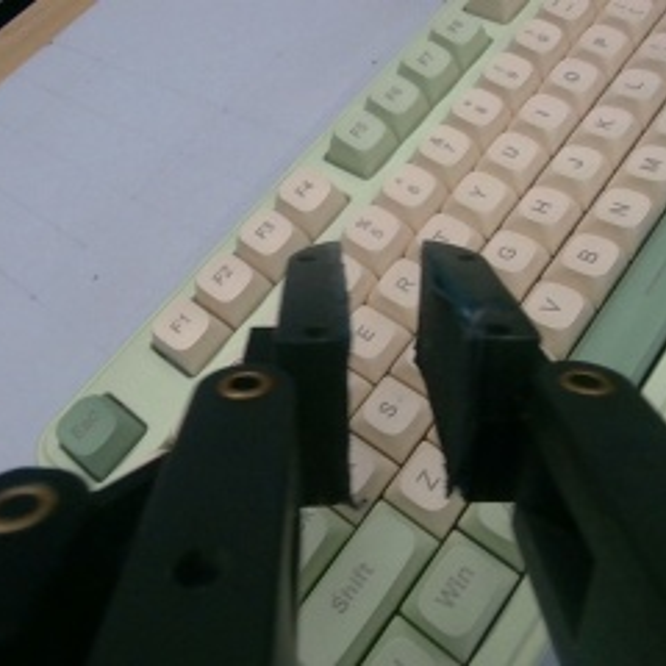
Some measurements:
Q1. A guess about which side of the Ctrl key @ [98, 428] the long green spacebar @ [642, 312] is on turned out incorrect. Which side was guessed, right or left?
A1. left

Q2. Going from the top of the image toward the bottom, which do you get to later: the long green spacebar @ [642, 312] or the Ctrl key @ [98, 428]?
A2. the Ctrl key

Q3. Working leftmost-first in the camera view, which should be grasped before the other, the Ctrl key @ [98, 428] or the long green spacebar @ [642, 312]?
A3. the Ctrl key

